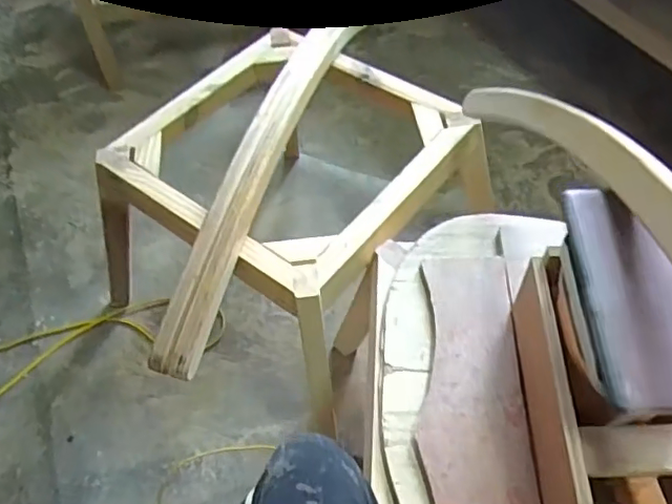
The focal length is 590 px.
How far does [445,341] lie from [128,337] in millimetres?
758

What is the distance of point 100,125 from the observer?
5.579 ft

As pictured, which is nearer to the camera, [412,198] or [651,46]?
[412,198]

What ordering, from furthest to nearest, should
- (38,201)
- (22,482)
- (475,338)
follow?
(38,201)
(22,482)
(475,338)

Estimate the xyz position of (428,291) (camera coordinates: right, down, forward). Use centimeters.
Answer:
(11.6, 4.9, 73.7)

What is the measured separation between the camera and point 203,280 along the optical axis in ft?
2.481

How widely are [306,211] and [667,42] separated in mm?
830

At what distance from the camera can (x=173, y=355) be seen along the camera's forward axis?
2.406ft

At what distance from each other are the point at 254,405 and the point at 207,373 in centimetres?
11.0

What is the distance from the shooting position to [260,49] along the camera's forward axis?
112.5 centimetres

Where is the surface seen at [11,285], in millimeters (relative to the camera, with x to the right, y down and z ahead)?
(-726, 74, 1312)

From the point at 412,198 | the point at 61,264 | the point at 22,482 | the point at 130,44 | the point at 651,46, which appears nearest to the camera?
the point at 412,198

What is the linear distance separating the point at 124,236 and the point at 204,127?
630 millimetres

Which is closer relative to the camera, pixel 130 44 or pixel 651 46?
pixel 651 46

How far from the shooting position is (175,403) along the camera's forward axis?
1097 millimetres

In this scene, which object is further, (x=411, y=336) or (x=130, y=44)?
(x=130, y=44)

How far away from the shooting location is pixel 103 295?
4.166 feet

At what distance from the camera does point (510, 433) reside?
61.5 cm

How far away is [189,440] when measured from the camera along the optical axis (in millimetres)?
1051

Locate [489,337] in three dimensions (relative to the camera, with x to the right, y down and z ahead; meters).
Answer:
(0.177, 0.099, 0.682)

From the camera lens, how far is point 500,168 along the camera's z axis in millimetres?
1435

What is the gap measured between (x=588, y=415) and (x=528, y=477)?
113 millimetres

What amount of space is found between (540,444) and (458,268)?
23.9cm
